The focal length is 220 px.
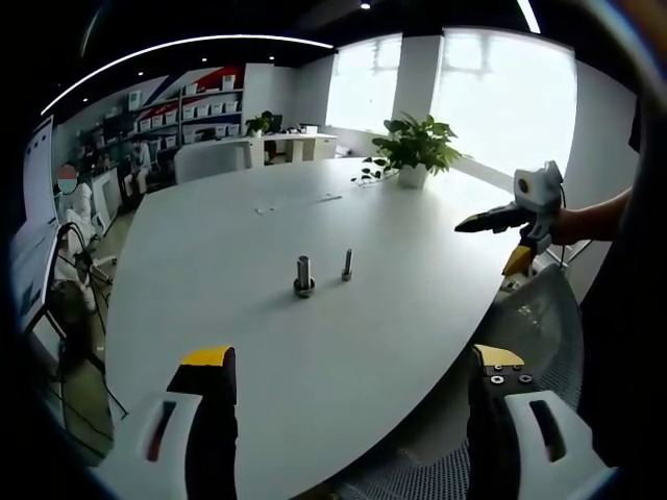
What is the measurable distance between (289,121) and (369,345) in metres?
5.99

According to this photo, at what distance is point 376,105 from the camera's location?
3.02 m

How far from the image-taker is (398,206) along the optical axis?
748 millimetres

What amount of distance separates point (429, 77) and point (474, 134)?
1.03 meters

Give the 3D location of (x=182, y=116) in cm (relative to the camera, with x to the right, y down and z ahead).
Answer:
(-365.5, -307.4, 310.0)

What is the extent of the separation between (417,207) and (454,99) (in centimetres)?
248.4

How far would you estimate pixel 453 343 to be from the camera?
29.6 cm

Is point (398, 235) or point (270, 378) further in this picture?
point (398, 235)

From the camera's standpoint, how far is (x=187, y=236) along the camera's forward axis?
1.484 ft

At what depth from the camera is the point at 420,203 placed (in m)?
0.81

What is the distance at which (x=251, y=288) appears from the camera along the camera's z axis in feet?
1.15

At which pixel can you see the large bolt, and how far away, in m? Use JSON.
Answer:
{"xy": [303, 275], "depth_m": 0.333}

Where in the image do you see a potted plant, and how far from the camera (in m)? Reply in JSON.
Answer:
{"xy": [417, 151], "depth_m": 0.858}

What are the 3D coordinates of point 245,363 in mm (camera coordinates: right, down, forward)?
(-132, 139, 237)

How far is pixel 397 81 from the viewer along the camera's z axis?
248.7cm

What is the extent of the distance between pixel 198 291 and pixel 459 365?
44.2cm

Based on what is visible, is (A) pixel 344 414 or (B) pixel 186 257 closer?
(A) pixel 344 414

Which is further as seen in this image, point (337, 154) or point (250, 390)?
point (337, 154)

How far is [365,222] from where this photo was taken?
23.96 inches
